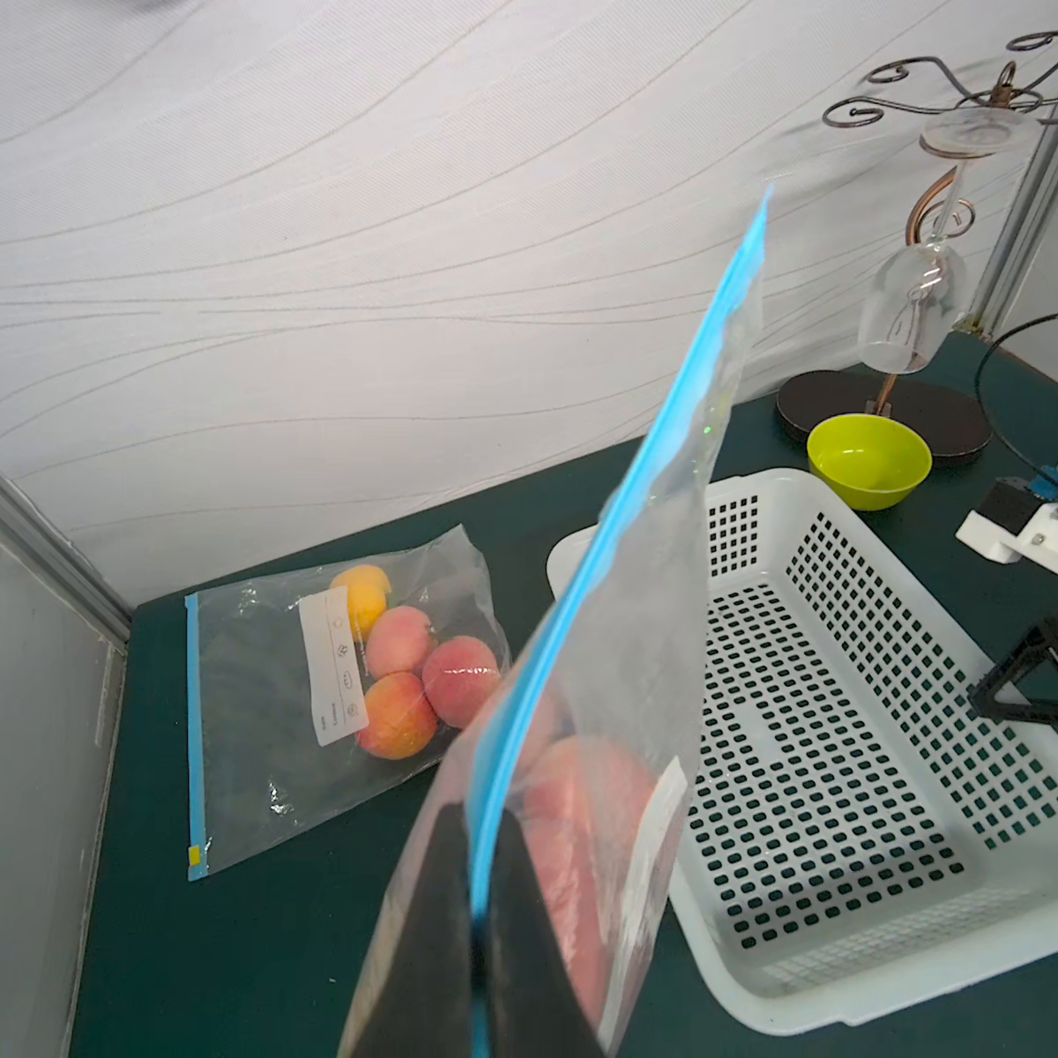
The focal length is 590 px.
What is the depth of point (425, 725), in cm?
52.2
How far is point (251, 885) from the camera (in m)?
0.498
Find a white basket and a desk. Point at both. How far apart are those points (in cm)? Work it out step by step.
White basket: at (838, 994), depth ≈ 31.2 cm
Desk: at (243, 962), depth ≈ 46.0 cm
Difference across the image ≈ 38.5 cm
Depth difference = 46.0 − 31.2 = 14.8 cm
Straight-line distance = √(difference across the image² + depth difference²) = √(38.5² + 14.8²) = 41.2 cm
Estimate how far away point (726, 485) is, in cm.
55.4
